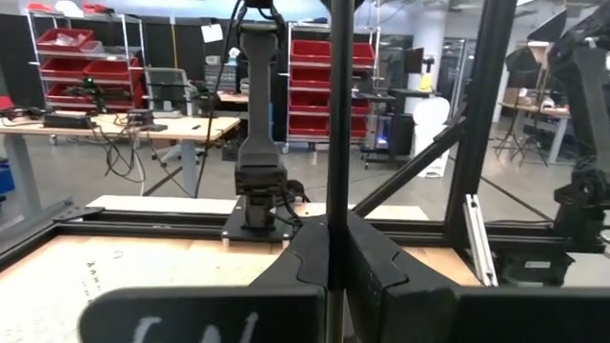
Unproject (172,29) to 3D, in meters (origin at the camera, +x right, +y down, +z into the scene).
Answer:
(-1.833, -1.965, 4.142)

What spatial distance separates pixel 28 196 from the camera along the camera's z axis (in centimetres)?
219.4

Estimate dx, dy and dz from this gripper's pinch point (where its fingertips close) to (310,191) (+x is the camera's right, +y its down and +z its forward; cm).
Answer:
(1.5, 14.2, 287.8)

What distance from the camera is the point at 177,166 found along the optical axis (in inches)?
139.45

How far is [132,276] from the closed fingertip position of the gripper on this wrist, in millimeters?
454

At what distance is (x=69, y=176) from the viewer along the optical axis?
3072mm

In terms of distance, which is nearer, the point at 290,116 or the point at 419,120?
the point at 419,120

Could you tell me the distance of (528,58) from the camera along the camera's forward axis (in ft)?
14.186

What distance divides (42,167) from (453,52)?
5188 millimetres

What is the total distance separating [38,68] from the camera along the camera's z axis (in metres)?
3.950

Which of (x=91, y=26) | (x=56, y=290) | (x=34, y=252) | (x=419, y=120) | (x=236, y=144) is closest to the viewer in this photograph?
(x=56, y=290)

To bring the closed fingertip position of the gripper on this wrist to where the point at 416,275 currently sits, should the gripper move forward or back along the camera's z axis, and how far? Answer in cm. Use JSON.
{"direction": "back", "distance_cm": 4.7}

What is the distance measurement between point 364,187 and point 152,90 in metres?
2.604

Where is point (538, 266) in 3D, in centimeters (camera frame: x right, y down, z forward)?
(42.1, 16.8, 55.8)

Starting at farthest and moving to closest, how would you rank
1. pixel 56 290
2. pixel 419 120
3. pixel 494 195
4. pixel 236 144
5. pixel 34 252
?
1. pixel 419 120
2. pixel 494 195
3. pixel 236 144
4. pixel 34 252
5. pixel 56 290

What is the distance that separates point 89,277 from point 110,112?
225.7cm

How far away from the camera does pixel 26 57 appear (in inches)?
154.37

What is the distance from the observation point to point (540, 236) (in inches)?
22.56

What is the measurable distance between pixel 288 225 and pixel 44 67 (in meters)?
4.955

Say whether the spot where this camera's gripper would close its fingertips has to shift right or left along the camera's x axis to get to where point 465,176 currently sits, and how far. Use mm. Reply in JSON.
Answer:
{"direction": "right", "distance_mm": 259}

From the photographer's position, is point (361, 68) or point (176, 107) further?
point (361, 68)

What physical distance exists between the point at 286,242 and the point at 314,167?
10.572ft

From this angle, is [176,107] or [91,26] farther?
[91,26]

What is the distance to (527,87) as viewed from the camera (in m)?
4.427

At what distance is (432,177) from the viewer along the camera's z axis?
139.93 inches

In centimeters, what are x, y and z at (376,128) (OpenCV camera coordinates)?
(90.4, -60.1, 402.6)

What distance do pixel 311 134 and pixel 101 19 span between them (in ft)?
10.308
